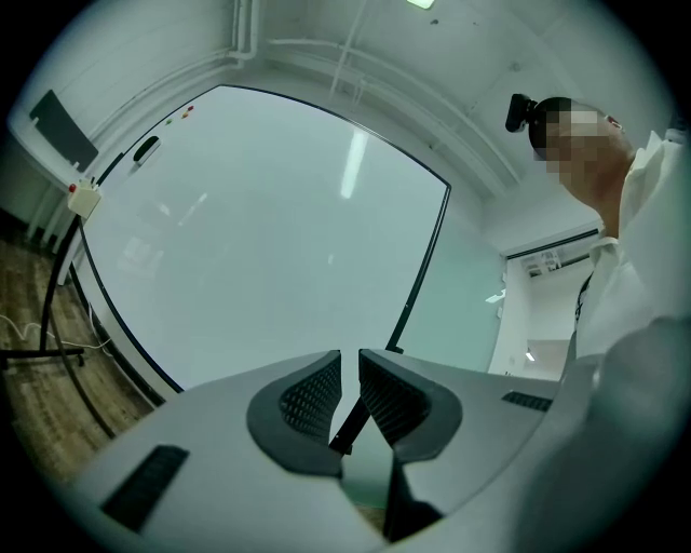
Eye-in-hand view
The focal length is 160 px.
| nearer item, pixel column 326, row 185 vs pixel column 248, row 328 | Pixel column 248, row 328 |
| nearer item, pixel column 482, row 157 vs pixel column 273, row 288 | Pixel column 273, row 288 |
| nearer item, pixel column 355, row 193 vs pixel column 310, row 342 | Pixel column 310, row 342 |
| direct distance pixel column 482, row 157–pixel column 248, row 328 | 2541 mm |
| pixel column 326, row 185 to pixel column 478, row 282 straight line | 1363 mm |
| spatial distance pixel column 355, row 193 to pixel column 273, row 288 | 313 mm |
